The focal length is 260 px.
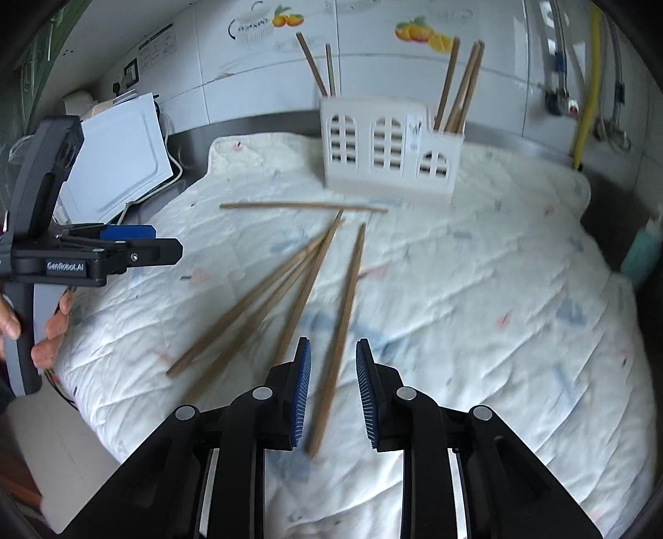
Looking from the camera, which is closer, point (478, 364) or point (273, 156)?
point (478, 364)

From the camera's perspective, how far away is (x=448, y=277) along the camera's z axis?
222 mm

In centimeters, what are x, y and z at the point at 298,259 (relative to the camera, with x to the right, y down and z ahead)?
(-3.2, -2.2, 24.9)

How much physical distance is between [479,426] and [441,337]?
0.409 ft

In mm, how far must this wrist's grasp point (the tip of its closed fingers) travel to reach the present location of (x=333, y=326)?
61

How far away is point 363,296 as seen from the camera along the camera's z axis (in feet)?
0.691

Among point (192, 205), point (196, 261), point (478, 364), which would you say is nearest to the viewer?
point (478, 364)

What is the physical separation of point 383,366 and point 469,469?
0.178 feet

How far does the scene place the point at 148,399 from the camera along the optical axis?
0.144 meters

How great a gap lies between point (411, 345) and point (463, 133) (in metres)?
0.260

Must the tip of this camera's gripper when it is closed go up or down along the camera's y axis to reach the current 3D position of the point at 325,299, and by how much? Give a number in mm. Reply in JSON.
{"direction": "up", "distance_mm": 22}

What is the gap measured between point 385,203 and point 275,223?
14.7cm

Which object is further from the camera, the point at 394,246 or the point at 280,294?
the point at 394,246

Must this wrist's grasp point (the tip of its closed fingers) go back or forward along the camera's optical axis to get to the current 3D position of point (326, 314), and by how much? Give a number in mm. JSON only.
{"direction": "forward", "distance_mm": 69}

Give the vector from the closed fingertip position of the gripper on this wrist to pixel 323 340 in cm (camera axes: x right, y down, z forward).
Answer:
(-0.7, 0.6, 5.3)

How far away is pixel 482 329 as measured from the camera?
0.579 feet

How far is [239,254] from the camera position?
0.861 feet

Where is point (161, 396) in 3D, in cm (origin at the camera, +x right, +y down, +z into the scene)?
(-12.8, 8.7, 14.7)

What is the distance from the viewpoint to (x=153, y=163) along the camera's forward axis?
453 mm

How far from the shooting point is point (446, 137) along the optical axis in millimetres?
253

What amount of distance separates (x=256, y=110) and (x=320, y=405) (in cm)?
54.3

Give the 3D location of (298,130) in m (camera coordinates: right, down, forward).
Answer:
(-0.061, -0.286, 0.419)

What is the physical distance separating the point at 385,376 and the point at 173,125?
2.502 ft

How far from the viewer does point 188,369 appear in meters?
0.166

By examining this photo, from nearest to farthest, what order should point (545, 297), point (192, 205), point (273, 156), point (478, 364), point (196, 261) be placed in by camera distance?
point (478, 364), point (545, 297), point (196, 261), point (192, 205), point (273, 156)

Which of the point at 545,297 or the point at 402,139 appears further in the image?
the point at 402,139

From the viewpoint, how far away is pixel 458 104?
21.0cm
